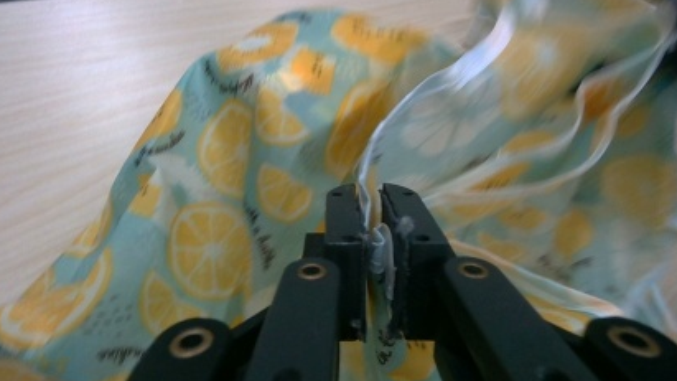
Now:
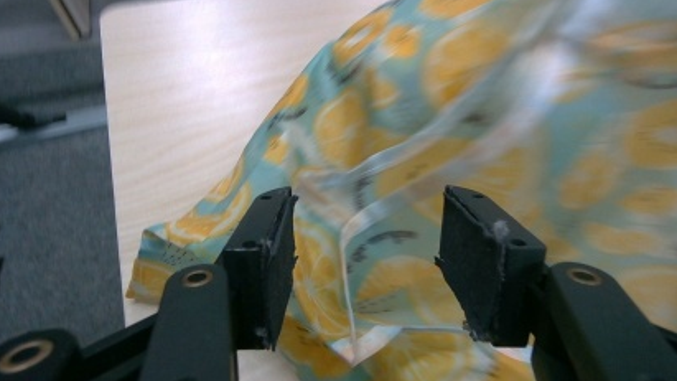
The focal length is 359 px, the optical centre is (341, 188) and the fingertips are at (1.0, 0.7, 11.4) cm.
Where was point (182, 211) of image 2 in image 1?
[23, 284]
